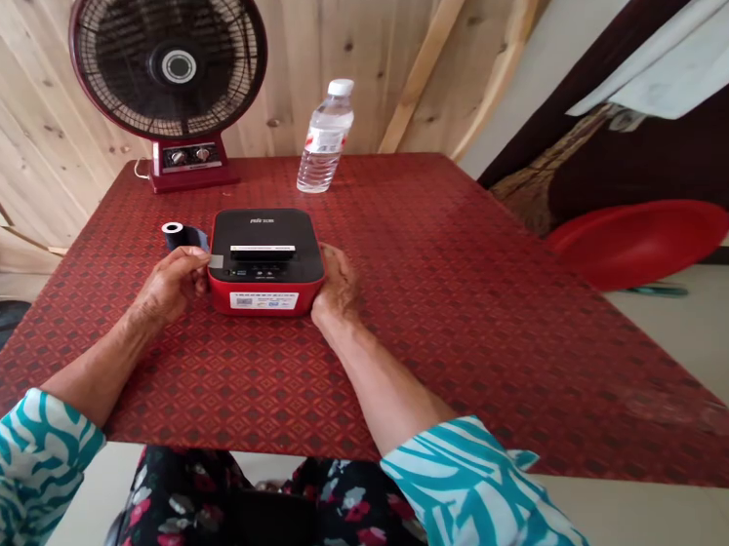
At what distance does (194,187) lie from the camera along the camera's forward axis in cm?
55.2

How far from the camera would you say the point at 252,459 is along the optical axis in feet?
3.37

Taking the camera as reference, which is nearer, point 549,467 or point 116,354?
point 116,354

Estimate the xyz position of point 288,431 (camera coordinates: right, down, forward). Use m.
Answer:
(-0.066, 0.196, 0.303)

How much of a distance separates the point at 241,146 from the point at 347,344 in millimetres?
727

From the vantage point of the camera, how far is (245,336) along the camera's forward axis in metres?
0.36

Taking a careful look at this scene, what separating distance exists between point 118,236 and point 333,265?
1.158 feet

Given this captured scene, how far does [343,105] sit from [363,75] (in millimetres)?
329

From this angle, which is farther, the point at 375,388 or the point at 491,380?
the point at 491,380

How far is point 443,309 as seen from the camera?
1.579ft

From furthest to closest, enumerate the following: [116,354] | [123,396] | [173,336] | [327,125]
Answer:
[327,125] > [173,336] > [123,396] > [116,354]

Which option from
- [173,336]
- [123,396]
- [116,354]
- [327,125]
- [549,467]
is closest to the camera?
[116,354]

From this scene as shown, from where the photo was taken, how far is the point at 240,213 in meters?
0.38

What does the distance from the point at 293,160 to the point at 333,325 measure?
546 mm

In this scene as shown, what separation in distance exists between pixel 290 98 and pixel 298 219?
54.9 cm

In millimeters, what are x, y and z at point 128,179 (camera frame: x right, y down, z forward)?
(-463, -265, 526)

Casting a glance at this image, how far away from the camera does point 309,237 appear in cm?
37.3

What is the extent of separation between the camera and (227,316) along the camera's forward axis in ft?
1.20

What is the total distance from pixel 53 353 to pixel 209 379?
19.1cm

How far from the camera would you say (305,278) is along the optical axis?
33.4cm

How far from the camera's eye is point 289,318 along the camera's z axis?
39.4cm

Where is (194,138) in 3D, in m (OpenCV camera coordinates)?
(-0.291, -0.341, 0.516)

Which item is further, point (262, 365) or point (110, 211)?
point (110, 211)
